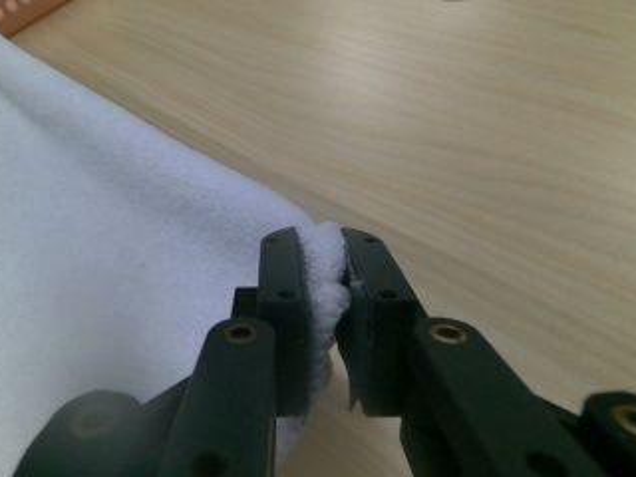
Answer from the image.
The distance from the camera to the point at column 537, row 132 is 8.8 inches.
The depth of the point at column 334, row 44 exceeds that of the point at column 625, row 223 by 4.1 inches.
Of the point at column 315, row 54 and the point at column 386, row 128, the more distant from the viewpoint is the point at column 315, row 54.
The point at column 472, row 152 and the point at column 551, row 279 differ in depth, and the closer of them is the point at column 551, row 279.
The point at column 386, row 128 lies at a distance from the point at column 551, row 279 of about 4.4 inches.
